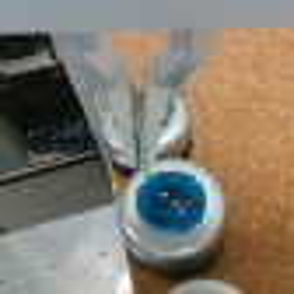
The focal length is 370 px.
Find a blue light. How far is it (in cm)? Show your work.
Pixel: (166, 201)
Opposite edges: (138, 203), (204, 203)
Apparent size = 204 − 138 = 66 px
Real size ≈ 3.8 cm
Depth = focal length × real size ÷ apparent size = 370 × 3.8 ÷ 66 = 21.3 cm
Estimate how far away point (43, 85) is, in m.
1.634
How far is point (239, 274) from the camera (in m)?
0.229
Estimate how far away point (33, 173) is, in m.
1.909
